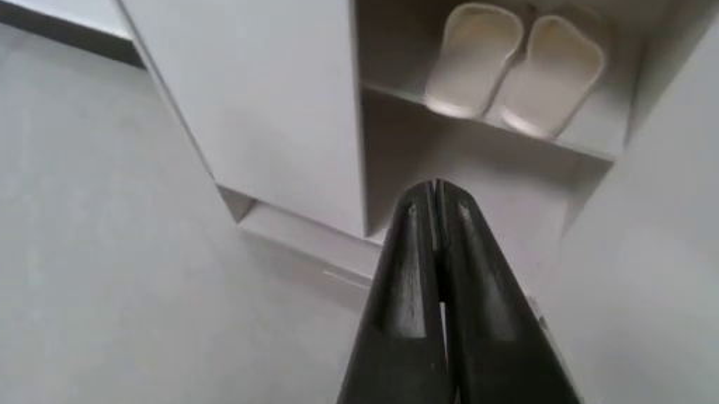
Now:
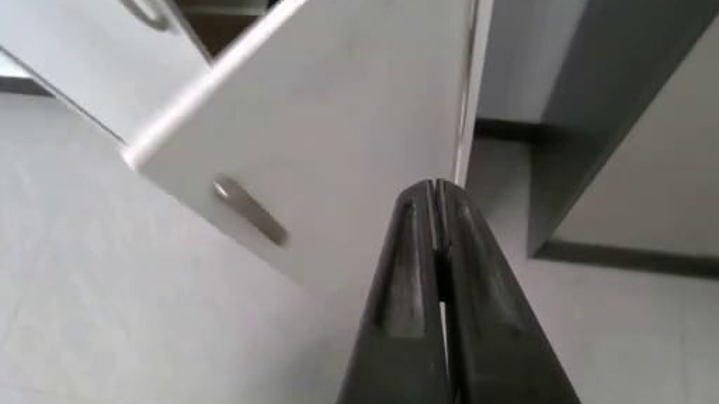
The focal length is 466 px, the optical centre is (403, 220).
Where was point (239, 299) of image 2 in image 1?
[225, 336]
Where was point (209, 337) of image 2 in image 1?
[170, 379]
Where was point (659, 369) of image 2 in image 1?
out of view
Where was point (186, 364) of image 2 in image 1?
out of view
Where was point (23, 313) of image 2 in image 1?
out of view
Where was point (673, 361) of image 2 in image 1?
out of view
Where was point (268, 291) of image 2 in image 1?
[267, 334]
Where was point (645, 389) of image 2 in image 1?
out of view
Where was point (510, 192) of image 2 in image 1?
hidden
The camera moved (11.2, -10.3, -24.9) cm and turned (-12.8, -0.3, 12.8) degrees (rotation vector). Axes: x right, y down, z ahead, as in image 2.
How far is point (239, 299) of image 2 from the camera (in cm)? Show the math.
Match in image 1: (225, 336)
Lens distortion: small
With the camera's turn undone = (225, 336) rotated by (12.8, 0.3, -12.8) degrees = (252, 265)
Shift in y = 265 - 299 = -34 px
Pixels from centre = 265 - 220 = 45 px
Depth = (focal length * move down - pixels from centre * move ahead) / shift = (466 * (-10.3) - 45 * (-24.9)) / (-34) = (-4799.8 - (-1120.5)) / (-34) = -3679.3 / (-34) = 108.2 cm
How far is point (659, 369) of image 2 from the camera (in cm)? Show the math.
Match in image 1: out of view, so can't triangulate
Estimated depth ≈ 98.2 cm
